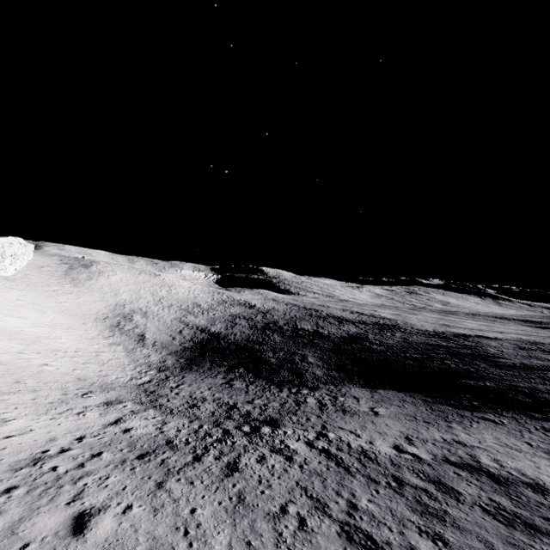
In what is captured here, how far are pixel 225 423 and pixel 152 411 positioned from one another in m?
6.82

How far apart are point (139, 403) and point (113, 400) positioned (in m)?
2.36

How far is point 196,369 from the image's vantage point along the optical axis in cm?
4169

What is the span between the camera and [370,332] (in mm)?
64375

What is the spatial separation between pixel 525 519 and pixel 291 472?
343 inches

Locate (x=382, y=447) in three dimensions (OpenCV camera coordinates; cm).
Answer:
(638, 1019, 1627)

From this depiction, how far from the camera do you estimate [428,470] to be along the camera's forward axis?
13.4m

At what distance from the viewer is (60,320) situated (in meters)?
49.7

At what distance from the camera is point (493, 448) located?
52.4 feet

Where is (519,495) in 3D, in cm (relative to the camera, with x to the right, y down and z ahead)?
(998, 900, 1123)

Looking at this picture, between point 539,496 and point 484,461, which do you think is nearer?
point 539,496

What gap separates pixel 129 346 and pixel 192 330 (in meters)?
14.6

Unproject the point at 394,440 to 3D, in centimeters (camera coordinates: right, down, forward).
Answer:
(752, 1045, 1738)

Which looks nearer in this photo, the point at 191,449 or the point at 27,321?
the point at 191,449

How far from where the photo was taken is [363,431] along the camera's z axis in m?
19.0

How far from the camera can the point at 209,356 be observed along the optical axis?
161ft

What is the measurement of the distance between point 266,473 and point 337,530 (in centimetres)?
455

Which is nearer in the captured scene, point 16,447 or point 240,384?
point 16,447

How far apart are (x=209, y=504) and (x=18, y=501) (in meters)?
6.30

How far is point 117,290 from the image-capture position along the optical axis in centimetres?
7238

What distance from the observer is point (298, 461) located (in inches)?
557

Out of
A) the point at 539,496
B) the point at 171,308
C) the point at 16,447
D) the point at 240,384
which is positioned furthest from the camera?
the point at 171,308

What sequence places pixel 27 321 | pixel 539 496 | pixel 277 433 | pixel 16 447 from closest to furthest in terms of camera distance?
1. pixel 539 496
2. pixel 16 447
3. pixel 277 433
4. pixel 27 321
